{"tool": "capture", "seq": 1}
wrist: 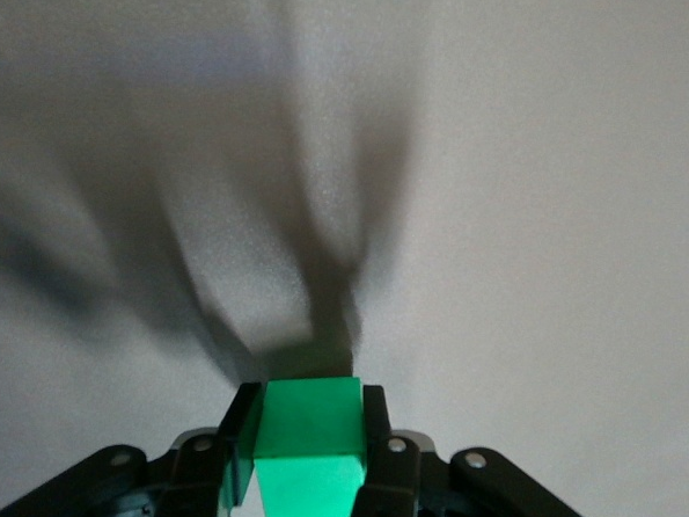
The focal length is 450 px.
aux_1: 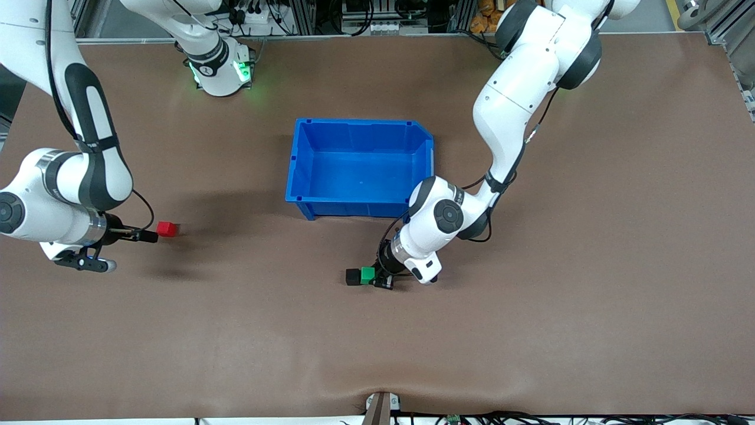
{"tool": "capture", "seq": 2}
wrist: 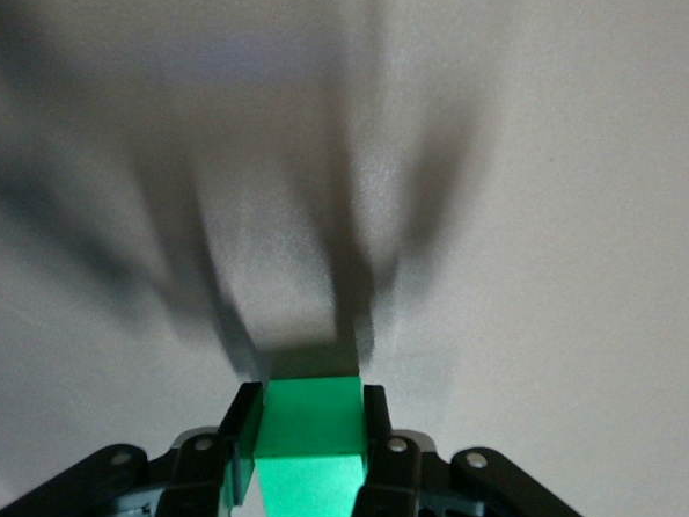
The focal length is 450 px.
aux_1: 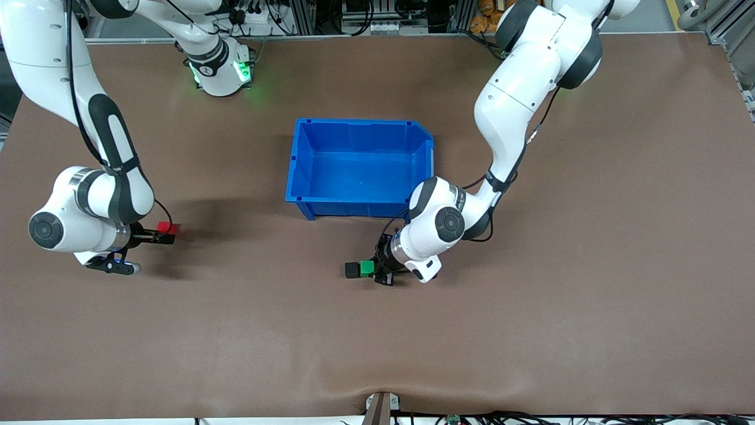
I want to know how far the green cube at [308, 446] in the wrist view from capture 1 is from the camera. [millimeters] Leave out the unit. 127
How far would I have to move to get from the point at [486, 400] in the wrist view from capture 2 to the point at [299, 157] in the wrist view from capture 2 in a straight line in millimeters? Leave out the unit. 128
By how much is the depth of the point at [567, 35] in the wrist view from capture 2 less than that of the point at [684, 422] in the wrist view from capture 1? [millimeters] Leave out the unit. 143
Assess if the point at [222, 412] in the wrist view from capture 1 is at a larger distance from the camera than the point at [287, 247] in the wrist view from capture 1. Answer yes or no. yes
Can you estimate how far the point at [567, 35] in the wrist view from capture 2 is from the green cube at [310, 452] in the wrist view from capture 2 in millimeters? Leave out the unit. 128
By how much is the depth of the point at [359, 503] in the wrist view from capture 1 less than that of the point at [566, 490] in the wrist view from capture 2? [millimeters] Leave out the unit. 141
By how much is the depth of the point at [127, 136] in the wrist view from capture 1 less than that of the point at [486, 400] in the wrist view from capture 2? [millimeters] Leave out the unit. 73
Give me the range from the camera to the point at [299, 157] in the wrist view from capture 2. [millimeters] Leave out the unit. 121
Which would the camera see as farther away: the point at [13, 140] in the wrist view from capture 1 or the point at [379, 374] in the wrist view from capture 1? point at [379, 374] in the wrist view from capture 1
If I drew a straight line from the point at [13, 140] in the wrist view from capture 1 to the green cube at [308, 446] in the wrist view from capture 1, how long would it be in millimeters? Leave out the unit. 109
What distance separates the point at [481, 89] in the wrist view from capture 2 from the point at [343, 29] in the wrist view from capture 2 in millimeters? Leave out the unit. 37
